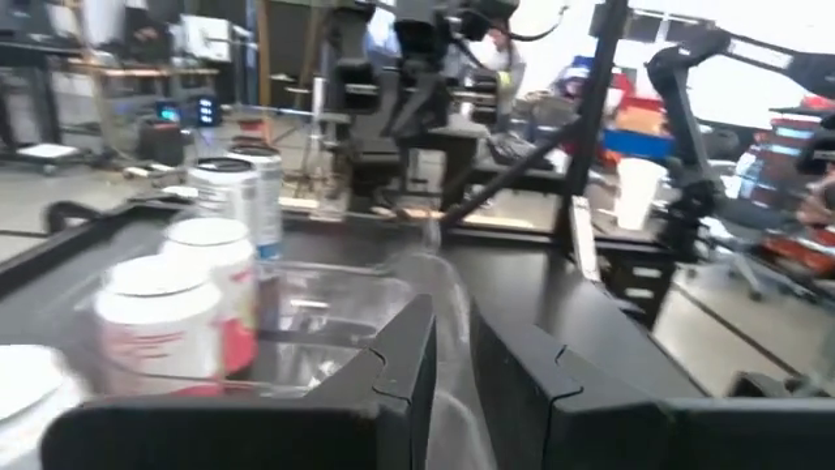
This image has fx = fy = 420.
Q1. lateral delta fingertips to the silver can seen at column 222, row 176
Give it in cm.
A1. Left: 19.7 cm

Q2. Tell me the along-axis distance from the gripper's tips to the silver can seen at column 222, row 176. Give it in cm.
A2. 29.3 cm

